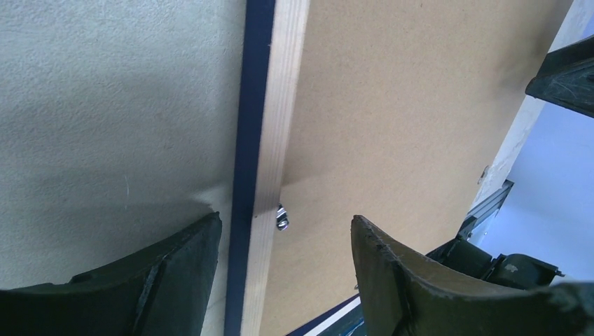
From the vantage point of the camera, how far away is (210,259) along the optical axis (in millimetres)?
129

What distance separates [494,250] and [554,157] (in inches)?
10.46

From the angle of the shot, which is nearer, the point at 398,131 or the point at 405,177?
the point at 398,131

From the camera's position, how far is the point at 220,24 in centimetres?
11.1

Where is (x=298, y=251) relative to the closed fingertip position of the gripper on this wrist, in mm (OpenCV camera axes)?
(6, 29, 51)

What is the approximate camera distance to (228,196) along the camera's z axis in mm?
149

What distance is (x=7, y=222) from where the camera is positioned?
0.309ft

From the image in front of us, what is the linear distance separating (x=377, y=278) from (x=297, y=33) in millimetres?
97

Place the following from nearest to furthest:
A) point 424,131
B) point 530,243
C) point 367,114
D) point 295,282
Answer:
1. point 367,114
2. point 295,282
3. point 424,131
4. point 530,243

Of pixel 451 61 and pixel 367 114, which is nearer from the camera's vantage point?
pixel 367 114

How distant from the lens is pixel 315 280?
23.2cm

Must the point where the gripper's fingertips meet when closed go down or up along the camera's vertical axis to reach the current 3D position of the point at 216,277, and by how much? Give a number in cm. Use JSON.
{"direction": "down", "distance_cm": 3.6}

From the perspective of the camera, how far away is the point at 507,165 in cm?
57.2

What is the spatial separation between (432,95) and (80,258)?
22.9 centimetres

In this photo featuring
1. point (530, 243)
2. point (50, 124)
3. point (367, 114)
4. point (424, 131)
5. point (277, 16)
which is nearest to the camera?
point (50, 124)

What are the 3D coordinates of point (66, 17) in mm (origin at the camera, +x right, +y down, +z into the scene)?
(-65, -42, 83)

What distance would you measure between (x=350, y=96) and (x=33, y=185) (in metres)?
0.140

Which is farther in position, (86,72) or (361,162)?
(361,162)

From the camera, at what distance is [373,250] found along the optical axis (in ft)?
0.343

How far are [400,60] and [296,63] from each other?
8.3cm

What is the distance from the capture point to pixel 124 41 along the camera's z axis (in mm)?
94

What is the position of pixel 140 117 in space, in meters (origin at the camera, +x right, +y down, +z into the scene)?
(-0.057, -0.019, 0.106)

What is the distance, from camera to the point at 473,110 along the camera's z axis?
28.4 centimetres

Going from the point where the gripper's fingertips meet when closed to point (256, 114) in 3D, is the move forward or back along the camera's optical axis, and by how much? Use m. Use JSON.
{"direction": "back", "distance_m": 0.021}

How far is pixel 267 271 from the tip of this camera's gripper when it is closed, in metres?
0.046

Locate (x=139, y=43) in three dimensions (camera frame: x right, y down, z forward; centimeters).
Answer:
(-5.3, -4.1, 9.6)

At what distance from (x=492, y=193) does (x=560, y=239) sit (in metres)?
0.197
